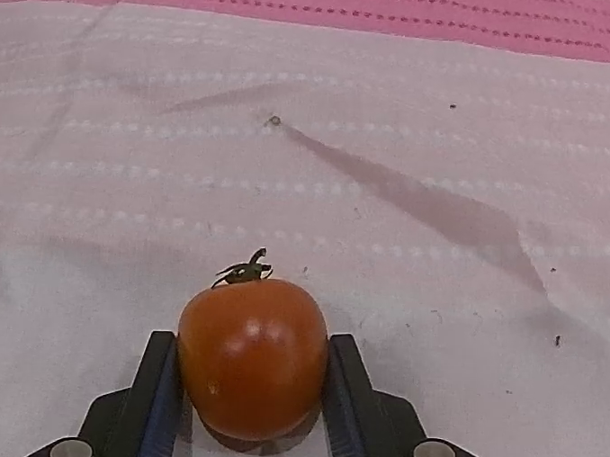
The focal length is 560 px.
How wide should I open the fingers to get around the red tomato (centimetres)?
I'd say 3.2 centimeters.

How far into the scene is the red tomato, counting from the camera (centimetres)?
Around 10.2 centimeters.

